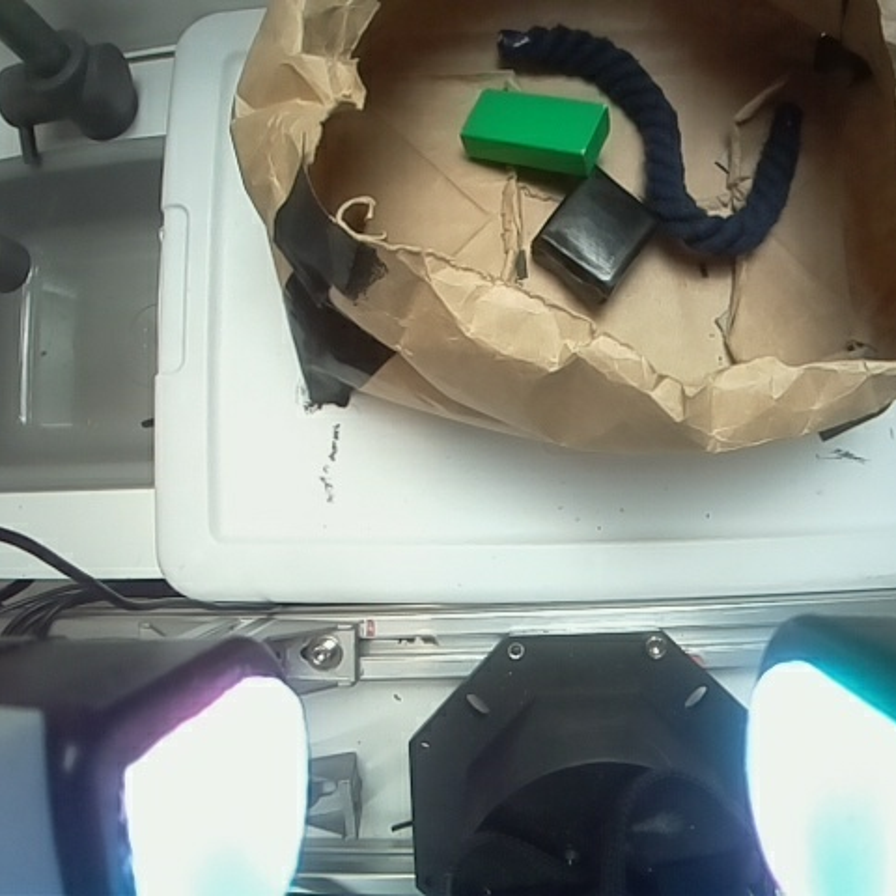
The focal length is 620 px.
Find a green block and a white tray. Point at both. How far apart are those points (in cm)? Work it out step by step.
Green block: pixel (532, 131), depth ≈ 26.9 cm
White tray: pixel (592, 506), depth ≈ 28.4 cm
Offset in the image plane ≈ 17.0 cm
Depth offset = 28.4 − 26.9 = 1.5 cm
Straight-line distance = √(offset in the image plane² + depth offset²) = √(17.0² + 1.5²) = 17.1 cm
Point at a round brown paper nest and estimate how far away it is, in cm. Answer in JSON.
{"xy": [555, 383], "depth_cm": 17.9}
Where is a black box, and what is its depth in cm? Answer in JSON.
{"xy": [596, 241], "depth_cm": 27.0}
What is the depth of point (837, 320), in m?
0.285
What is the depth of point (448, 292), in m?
0.169
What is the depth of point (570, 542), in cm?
28.3
